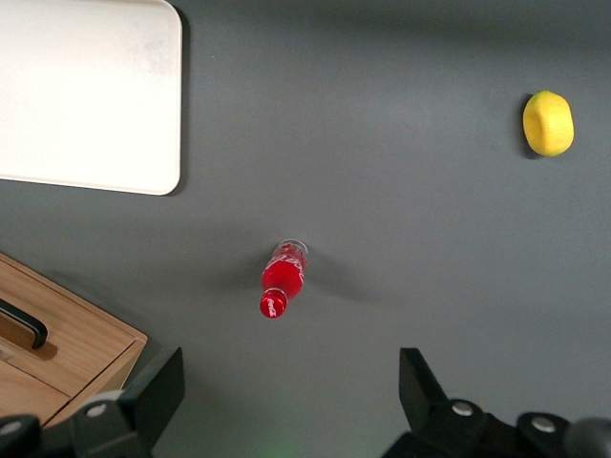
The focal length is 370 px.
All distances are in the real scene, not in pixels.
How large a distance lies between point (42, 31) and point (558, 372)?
95.5cm

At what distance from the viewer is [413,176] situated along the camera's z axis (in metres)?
0.544

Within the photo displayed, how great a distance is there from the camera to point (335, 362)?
621mm

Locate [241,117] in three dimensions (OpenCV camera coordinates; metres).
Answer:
(-0.101, -0.164, 0.538)

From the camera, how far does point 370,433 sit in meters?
0.651

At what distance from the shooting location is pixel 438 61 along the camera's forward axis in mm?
508

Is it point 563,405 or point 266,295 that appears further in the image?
point 563,405

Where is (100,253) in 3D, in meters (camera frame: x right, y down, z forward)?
(-0.342, 0.039, 0.598)

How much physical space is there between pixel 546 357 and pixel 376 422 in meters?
0.305

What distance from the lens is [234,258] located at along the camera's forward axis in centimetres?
58.8

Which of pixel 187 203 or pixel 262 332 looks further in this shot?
pixel 262 332

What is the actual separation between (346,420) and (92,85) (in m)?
0.681

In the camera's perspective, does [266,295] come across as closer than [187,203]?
Yes

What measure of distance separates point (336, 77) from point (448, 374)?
0.509 m

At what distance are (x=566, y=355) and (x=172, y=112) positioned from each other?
73.3cm

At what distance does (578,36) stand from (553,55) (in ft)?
0.121

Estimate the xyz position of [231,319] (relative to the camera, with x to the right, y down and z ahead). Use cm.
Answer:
(-13.1, 15.0, 61.3)

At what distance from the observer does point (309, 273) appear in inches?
23.11

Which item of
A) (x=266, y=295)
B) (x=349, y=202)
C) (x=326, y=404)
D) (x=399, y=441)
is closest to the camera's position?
(x=399, y=441)

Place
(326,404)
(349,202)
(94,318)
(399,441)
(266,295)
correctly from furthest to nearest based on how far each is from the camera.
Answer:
(326,404) > (94,318) > (349,202) > (266,295) > (399,441)

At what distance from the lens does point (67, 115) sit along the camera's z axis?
54.8 centimetres

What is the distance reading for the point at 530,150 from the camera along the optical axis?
0.528m

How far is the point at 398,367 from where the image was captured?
24.29 inches
